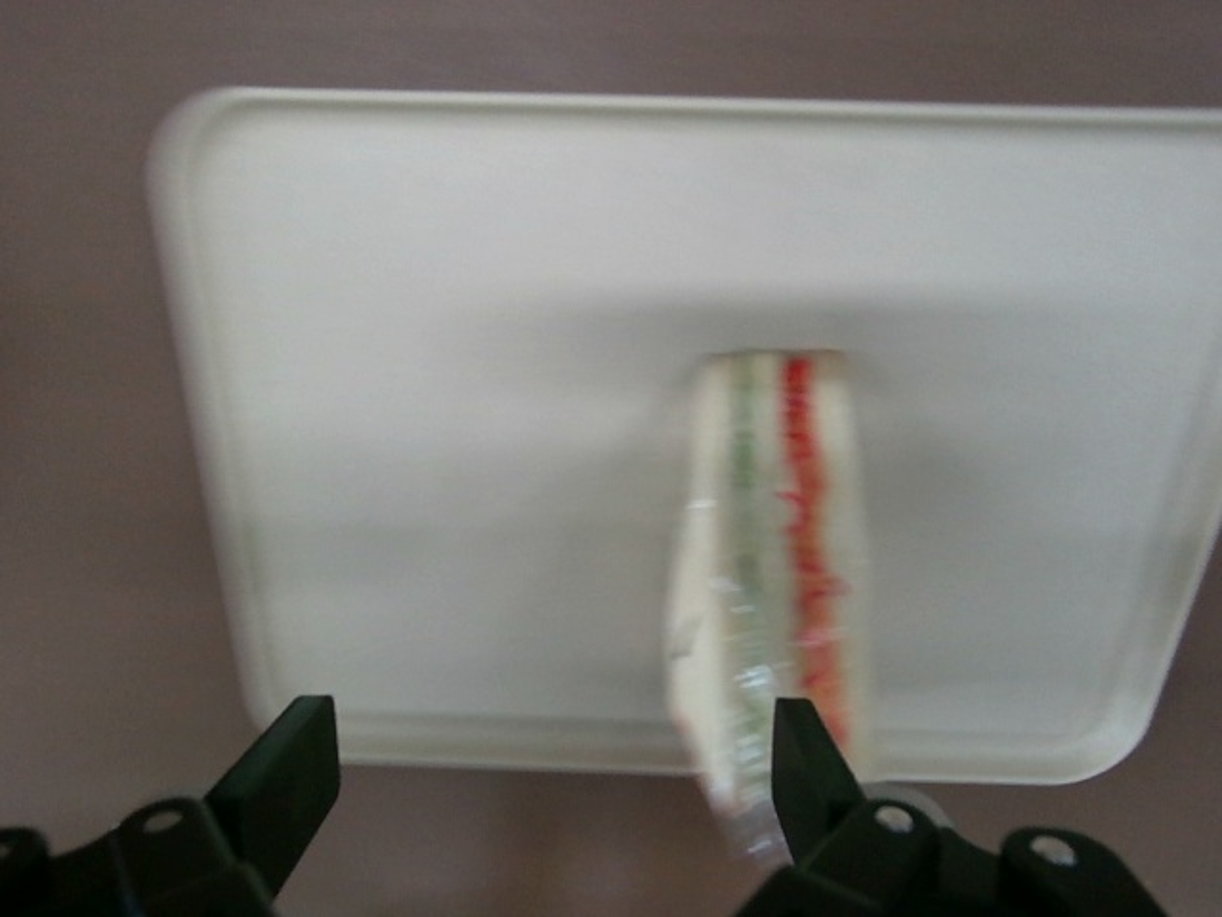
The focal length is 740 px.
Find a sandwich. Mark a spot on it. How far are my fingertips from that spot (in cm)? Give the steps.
Where the fingertips would meet: pixel (561, 705), depth ≈ 16.3 cm
Sandwich: pixel (774, 553), depth ≈ 23.8 cm
Ahead = object depth − fingertip depth = 23.8 − 16.3 = 7.5 cm
Right of the fingertips ≈ 6.3 cm
Down from the fingertips ≈ -2.5 cm
Straight-line distance = √(ahead² + right² + down²) = √(7.5² + 6.3² + (-2.5)²) = 10.1 cm
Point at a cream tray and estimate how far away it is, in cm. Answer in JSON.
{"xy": [440, 383], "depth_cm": 27.3}
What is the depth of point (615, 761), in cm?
33.5
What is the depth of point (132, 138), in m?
0.248
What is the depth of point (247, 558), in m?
0.304
